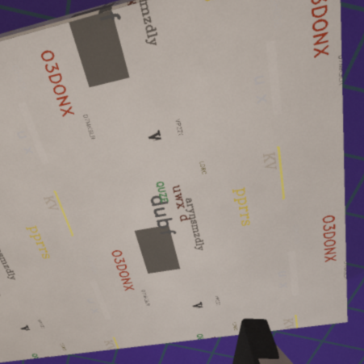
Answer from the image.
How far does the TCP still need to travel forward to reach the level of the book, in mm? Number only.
75
